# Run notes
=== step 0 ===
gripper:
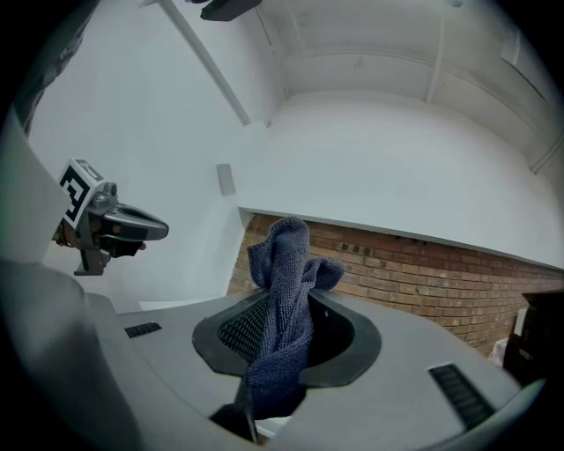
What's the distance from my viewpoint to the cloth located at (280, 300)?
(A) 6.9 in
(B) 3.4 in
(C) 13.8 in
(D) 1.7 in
(B) 3.4 in
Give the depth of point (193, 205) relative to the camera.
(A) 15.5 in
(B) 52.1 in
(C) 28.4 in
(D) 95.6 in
(C) 28.4 in
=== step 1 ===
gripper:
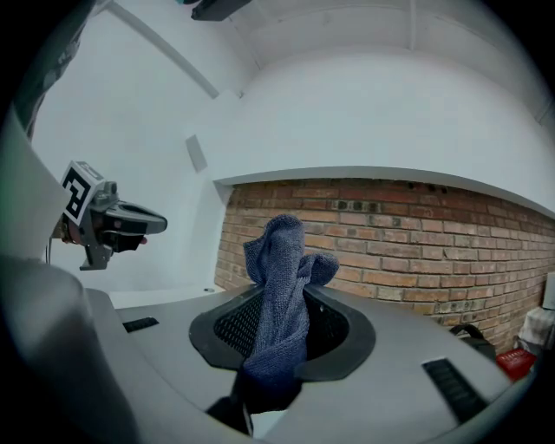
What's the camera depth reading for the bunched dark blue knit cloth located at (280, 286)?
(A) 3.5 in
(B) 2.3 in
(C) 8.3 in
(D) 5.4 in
(A) 3.5 in
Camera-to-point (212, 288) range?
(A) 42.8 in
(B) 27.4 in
(B) 27.4 in
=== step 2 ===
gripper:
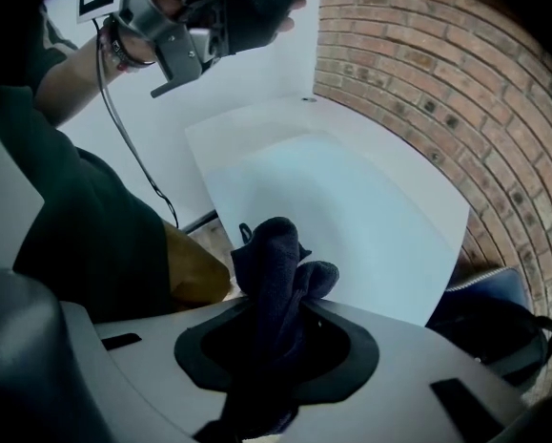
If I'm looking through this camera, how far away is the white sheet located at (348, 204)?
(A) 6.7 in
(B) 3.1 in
(A) 6.7 in
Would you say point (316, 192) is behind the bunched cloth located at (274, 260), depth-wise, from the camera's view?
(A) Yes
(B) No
(A) Yes
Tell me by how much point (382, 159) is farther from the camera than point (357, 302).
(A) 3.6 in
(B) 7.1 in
(B) 7.1 in
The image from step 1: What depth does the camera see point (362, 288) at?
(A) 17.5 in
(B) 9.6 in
(A) 17.5 in
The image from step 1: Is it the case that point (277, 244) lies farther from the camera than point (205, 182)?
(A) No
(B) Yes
(A) No
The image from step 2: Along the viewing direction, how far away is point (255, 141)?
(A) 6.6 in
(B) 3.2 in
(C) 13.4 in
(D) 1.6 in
(C) 13.4 in
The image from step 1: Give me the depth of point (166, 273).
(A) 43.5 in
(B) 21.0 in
(B) 21.0 in
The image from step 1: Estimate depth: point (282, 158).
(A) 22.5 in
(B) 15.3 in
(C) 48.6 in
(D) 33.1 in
(A) 22.5 in
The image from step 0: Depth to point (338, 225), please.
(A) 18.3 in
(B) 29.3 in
(B) 29.3 in
